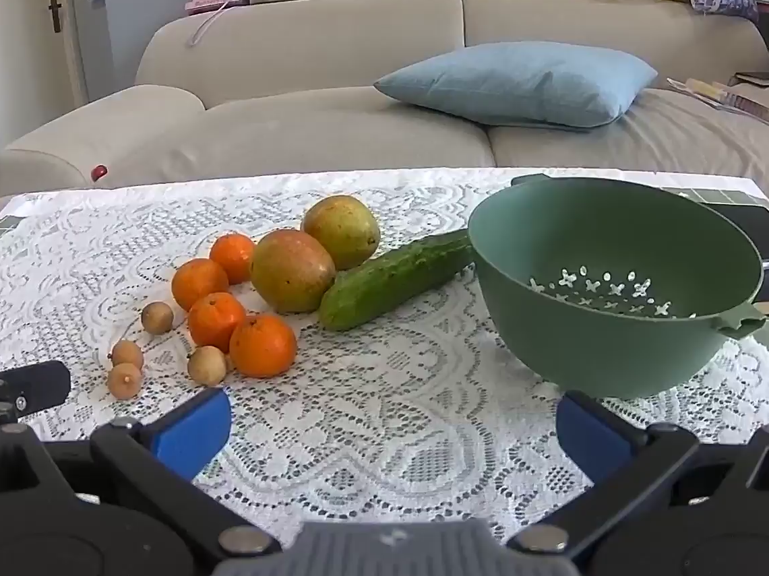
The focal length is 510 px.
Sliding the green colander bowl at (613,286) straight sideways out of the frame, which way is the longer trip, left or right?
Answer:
left
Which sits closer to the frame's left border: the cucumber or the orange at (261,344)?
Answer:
the orange
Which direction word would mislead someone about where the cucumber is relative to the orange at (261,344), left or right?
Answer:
left
